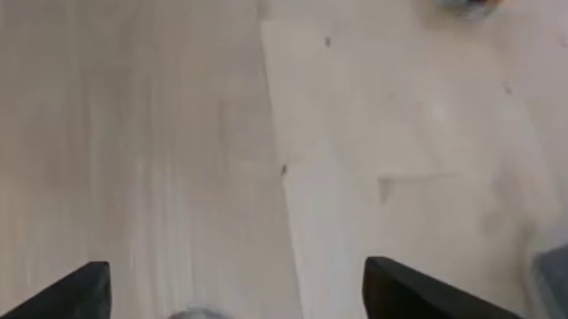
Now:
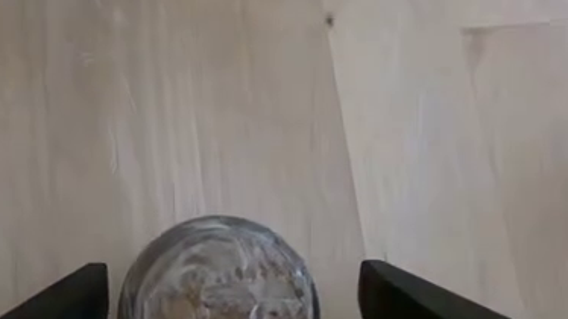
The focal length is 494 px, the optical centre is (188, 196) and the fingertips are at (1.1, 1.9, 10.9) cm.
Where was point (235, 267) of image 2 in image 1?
out of view
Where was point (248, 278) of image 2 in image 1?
out of view
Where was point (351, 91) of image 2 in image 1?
[298, 220]
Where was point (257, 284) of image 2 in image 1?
out of view
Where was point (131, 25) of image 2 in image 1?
[148, 171]
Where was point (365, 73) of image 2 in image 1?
[308, 207]
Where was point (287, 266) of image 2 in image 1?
out of view
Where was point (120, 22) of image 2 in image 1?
[141, 169]
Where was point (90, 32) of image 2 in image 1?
[120, 176]
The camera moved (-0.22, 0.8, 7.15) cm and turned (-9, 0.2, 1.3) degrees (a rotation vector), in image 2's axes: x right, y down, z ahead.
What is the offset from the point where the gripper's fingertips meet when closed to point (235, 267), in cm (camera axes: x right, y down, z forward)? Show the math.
Same point in image 1: out of view, so can't triangulate
Estimated depth ≈ 9.1 cm
Right of the camera = (x - centre x) × depth / focal length = (235 - 188) × 9.1 / 494 = 0.9 cm
Down from the camera = (y - centre y) × depth / focal length = (267 - 196) × 9.1 / 494 = 1.3 cm
Offset = (right, down, depth) - fingertips = (0.9, 1.3, 9.1) - (1.1, 1.9, 10.9) = (-0.2, -0.6, -1.8) cm
Is that point where the fingertips would close? maybe
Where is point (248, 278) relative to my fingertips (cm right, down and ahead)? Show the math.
Same point in image 1: out of view, so can't triangulate
Estimated depth ≈ 9.0 cm
Right of the camera = (x - centre x) × depth / focal length = (248 - 188) × 9.0 / 494 = 1.1 cm
Down from the camera = (y - centre y) × depth / focal length = (278 - 196) × 9.0 / 494 = 1.5 cm
Offset = (right, down, depth) - fingertips = (1.1, 1.5, 9.0) - (1.1, 1.9, 10.9) = (0.0, -0.4, -1.9) cm
Is that point where the fingertips would close? maybe
